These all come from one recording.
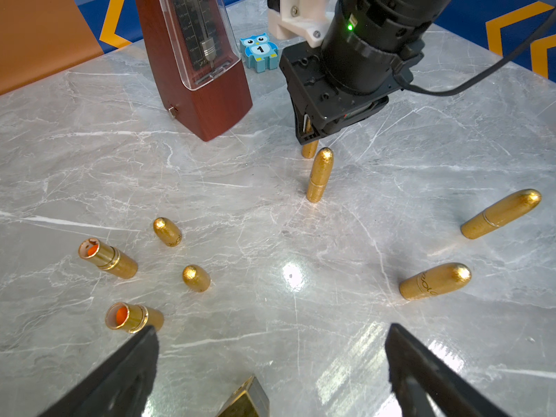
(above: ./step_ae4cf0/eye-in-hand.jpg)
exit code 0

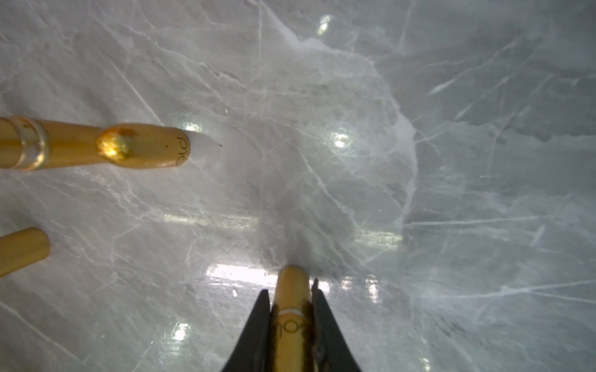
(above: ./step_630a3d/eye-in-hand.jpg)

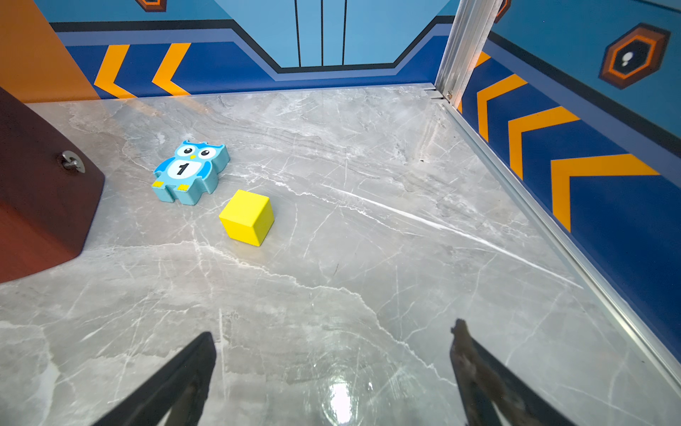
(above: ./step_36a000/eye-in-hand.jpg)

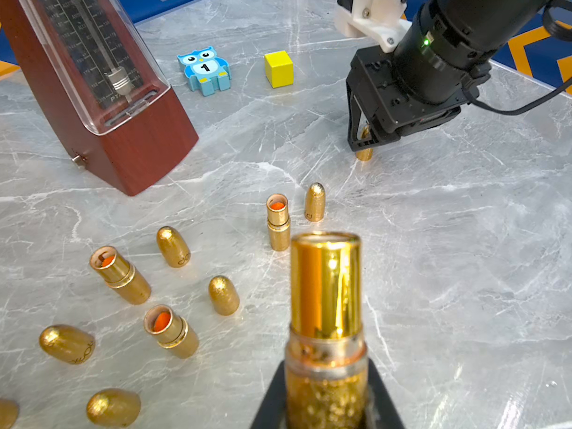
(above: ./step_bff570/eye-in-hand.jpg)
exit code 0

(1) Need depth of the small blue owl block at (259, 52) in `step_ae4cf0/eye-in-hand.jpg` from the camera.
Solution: The z-distance from the camera to the small blue owl block at (259, 52) in `step_ae4cf0/eye-in-hand.jpg` is 14.4in.
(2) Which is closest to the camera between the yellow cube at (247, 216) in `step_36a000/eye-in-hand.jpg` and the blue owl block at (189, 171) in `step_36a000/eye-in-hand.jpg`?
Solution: Of the yellow cube at (247, 216) in `step_36a000/eye-in-hand.jpg` and the blue owl block at (189, 171) in `step_36a000/eye-in-hand.jpg`, the one in front from the camera's view is the yellow cube.
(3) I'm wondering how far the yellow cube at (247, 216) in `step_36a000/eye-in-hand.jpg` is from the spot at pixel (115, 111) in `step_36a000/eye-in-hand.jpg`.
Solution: The straight-line distance between the spot at pixel (115, 111) in `step_36a000/eye-in-hand.jpg` and the yellow cube at (247, 216) in `step_36a000/eye-in-hand.jpg` is 11.9in.
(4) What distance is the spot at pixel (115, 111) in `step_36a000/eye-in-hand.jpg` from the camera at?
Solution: The camera sees the spot at pixel (115, 111) in `step_36a000/eye-in-hand.jpg` at a depth of 12.9in.
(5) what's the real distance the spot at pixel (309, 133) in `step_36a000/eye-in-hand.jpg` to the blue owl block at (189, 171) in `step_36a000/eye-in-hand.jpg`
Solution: The distance separating the spot at pixel (309, 133) in `step_36a000/eye-in-hand.jpg` and the blue owl block at (189, 171) in `step_36a000/eye-in-hand.jpg` is roughly 5.7in.
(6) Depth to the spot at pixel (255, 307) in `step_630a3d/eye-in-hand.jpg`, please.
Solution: The spot at pixel (255, 307) in `step_630a3d/eye-in-hand.jpg` has a depth from the camera of 3.2in.
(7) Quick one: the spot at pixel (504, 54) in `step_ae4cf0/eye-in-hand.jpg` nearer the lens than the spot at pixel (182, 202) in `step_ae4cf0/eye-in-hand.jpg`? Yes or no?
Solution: no
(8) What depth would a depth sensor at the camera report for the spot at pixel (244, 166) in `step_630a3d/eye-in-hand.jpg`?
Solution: The photo places the spot at pixel (244, 166) in `step_630a3d/eye-in-hand.jpg` at a depth of 4.3in.
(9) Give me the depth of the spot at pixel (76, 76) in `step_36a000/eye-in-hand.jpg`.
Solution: The camera is separated from the spot at pixel (76, 76) in `step_36a000/eye-in-hand.jpg` by 14.0in.
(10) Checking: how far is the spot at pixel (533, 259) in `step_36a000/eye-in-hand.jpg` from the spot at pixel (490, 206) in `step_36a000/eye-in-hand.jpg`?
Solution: Between the spot at pixel (533, 259) in `step_36a000/eye-in-hand.jpg` and the spot at pixel (490, 206) in `step_36a000/eye-in-hand.jpg`, the distance is 2.2in.
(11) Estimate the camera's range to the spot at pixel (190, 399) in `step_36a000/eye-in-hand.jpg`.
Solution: The spot at pixel (190, 399) in `step_36a000/eye-in-hand.jpg` has a depth from the camera of 3.2in.
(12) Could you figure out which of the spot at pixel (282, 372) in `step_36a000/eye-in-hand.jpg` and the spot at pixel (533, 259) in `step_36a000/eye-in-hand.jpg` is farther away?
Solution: Of the two, the spot at pixel (282, 372) in `step_36a000/eye-in-hand.jpg` and the spot at pixel (533, 259) in `step_36a000/eye-in-hand.jpg`, the farther is the spot at pixel (533, 259) in `step_36a000/eye-in-hand.jpg`.
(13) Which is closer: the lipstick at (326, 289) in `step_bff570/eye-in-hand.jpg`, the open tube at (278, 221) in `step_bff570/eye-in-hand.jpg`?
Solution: Comparing the lipstick at (326, 289) in `step_bff570/eye-in-hand.jpg` and the open tube at (278, 221) in `step_bff570/eye-in-hand.jpg`, the smaller distance from the camera belongs to the lipstick.
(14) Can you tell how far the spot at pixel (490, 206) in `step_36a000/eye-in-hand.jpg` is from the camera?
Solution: The photo places the spot at pixel (490, 206) in `step_36a000/eye-in-hand.jpg` at a depth of 9.4in.
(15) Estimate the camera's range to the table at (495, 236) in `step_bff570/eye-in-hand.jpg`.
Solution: The z-distance from the camera to the table at (495, 236) in `step_bff570/eye-in-hand.jpg` is 11.1in.
